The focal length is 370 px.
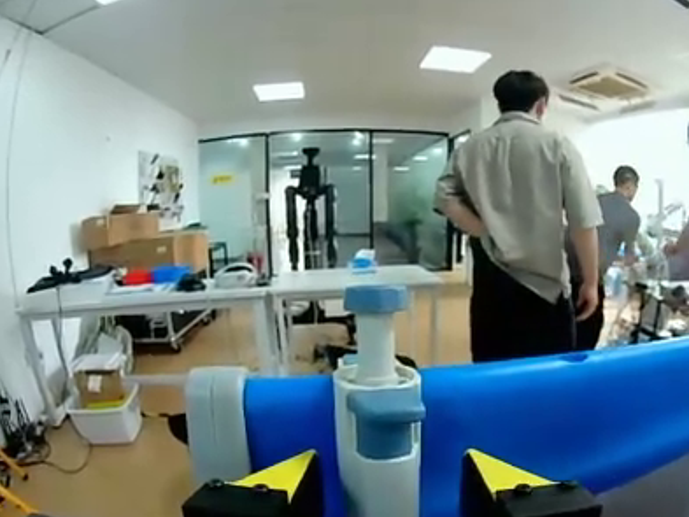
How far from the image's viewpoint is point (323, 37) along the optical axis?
285.4cm

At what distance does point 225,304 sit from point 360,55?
2.870 metres

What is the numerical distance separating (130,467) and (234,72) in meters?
3.643

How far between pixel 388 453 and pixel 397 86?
4.723 metres

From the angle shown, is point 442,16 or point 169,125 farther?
point 169,125

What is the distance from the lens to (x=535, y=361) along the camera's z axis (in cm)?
12.9

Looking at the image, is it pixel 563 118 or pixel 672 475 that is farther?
pixel 563 118

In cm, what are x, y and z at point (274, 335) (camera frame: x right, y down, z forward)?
(-34.1, 36.3, 174.8)

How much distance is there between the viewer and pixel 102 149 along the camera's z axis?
2842mm

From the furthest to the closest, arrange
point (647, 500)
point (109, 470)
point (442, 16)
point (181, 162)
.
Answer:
point (181, 162)
point (442, 16)
point (109, 470)
point (647, 500)

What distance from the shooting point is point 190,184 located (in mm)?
5194

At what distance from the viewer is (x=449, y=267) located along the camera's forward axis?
5.875 m

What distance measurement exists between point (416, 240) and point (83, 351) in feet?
16.004

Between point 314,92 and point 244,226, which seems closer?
point 314,92

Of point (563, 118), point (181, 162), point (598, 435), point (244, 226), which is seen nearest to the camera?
point (598, 435)

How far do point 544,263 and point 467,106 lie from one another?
4.521 meters

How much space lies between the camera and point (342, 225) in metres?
5.780

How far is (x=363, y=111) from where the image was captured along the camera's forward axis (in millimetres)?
5425

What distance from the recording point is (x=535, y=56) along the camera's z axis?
9.313 ft

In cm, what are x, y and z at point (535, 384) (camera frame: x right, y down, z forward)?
(7.2, 4.6, 12.2)

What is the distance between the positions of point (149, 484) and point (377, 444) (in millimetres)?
1715

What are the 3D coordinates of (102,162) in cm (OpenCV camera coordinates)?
(-225.6, -97.7, 286.2)

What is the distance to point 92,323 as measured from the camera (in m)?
2.453
